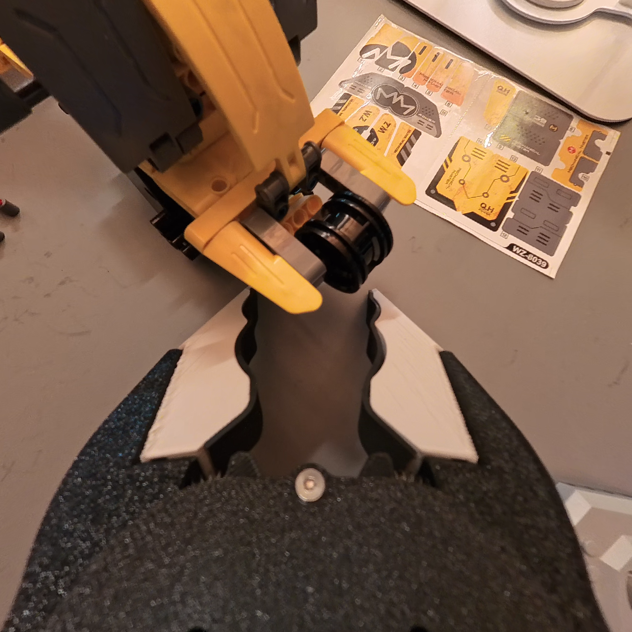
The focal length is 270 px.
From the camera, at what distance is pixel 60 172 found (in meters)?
0.167

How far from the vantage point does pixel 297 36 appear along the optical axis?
8.1cm

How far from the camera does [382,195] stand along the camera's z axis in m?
0.090

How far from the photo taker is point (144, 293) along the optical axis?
152 mm

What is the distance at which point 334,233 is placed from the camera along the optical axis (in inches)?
3.28

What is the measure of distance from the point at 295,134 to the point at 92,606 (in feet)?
0.340

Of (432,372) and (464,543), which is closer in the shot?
(464,543)

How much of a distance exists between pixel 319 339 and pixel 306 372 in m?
0.019

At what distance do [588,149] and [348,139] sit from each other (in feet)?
0.663

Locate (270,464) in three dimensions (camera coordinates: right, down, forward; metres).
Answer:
(-0.023, 0.075, 0.135)

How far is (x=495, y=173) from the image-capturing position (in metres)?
0.176

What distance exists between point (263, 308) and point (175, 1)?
0.116m

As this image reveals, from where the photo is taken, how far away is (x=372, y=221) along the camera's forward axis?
0.282 feet

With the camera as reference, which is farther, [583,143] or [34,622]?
[583,143]

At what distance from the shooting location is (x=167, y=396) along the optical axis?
0.244 feet

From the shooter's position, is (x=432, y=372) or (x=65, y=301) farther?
(x=65, y=301)

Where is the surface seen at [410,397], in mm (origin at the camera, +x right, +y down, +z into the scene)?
(27, 23, 75)
